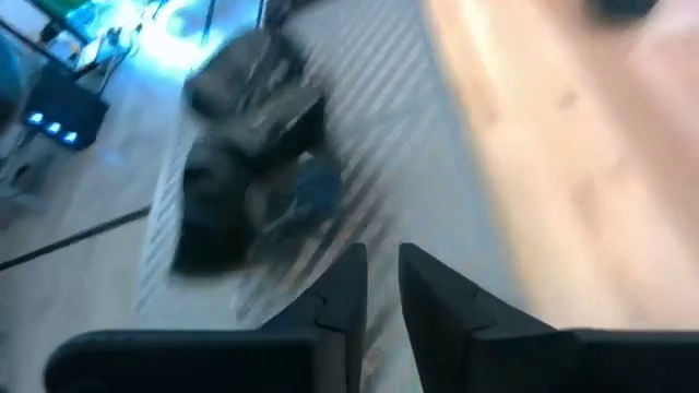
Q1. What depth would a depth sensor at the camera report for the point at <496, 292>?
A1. 0.25 metres

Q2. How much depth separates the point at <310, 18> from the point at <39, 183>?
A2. 2.46 metres

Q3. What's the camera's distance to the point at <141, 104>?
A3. 2.81 metres

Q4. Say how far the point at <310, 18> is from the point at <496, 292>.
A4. 0.48 metres

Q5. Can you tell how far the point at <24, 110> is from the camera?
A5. 2.60 metres

